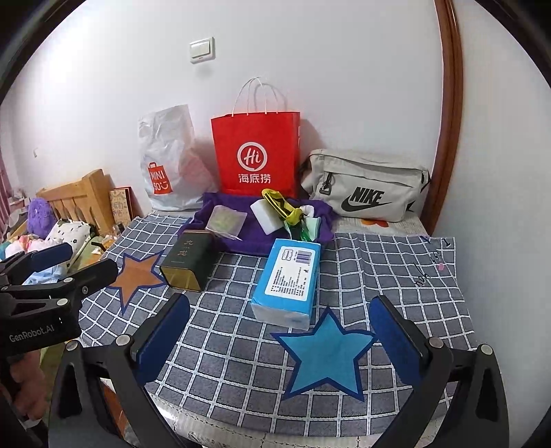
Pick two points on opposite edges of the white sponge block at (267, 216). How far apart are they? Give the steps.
Actual size ≈ 8.2 cm
Edges: (258, 200), (275, 230)
Size in pixels = √((275 - 258)² + (230 - 200)²) = 34 px
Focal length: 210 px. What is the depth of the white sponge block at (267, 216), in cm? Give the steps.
Depth = focal length · actual size / size in pixels = 210 · 8.2 / 34 = 50.6 cm
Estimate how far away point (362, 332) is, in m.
0.290
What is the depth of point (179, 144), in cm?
49.0
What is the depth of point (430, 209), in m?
0.625
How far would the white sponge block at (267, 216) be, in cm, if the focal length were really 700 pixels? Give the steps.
Depth = focal length · actual size / size in pixels = 700 · 8.2 / 34 = 168.8 cm
